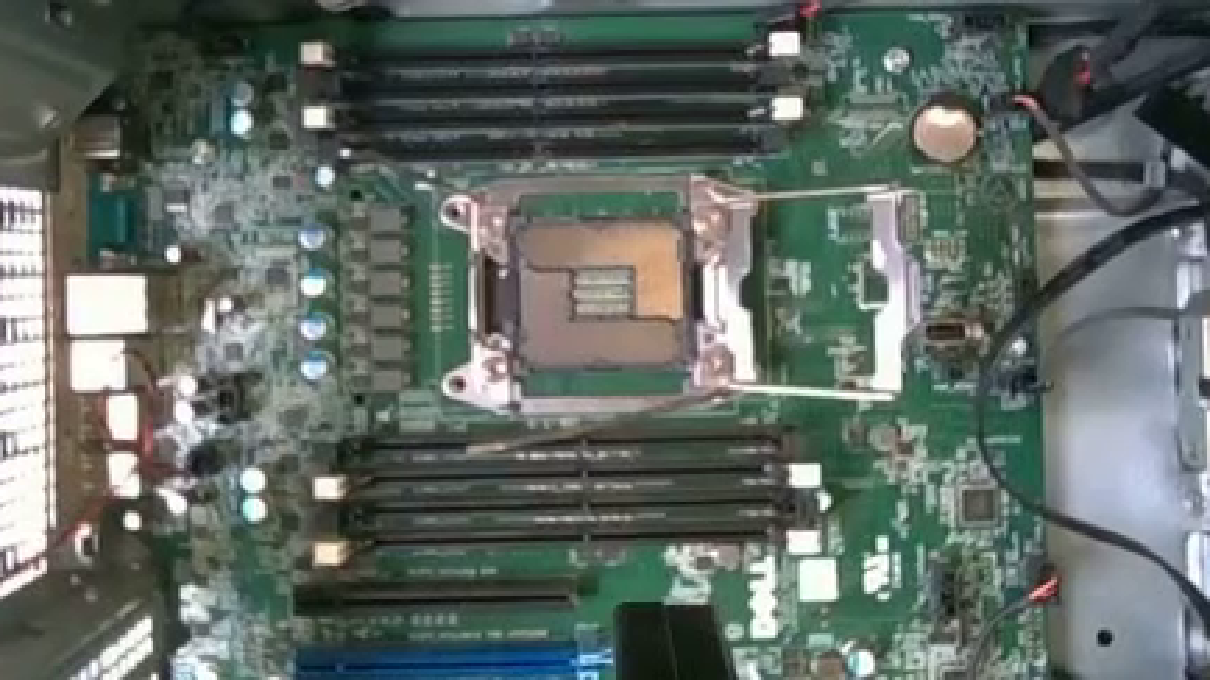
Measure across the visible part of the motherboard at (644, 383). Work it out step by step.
True span ~ 27.3 cm
Edge pixels: (125, 432), (977, 353)
Span in pixels = sqrt((977 - 125)**2 + (432 - 353)**2) = 856 px
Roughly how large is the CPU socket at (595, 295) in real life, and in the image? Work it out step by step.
True span ~ 8.7 cm
Edge pixels: (468, 298), (738, 293)
Span in pixels = sqrt((738 - 468)**2 + (298 - 293)**2) = 270 px
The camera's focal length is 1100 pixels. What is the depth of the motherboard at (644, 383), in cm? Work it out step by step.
Distance = focal length * true span / span in pixels = 1100 * 27.3 / 856 = 35.1 cm
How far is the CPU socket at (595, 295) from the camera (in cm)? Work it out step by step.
Distance = focal length * true span / span in pixels = 1100 * 8.7 / 270 = 35.4 cm
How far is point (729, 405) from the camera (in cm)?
35.6
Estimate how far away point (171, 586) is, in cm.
35.5
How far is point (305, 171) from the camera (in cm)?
35.9
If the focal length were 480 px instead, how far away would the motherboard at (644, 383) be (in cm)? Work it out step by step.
Distance = focal length * true span / span in pixels = 480 * 27.3 / 856 = 15.3 cm
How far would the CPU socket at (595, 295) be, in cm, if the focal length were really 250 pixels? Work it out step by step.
Distance = focal length * true span / span in pixels = 250 * 8.7 / 270 = 8.1 cm
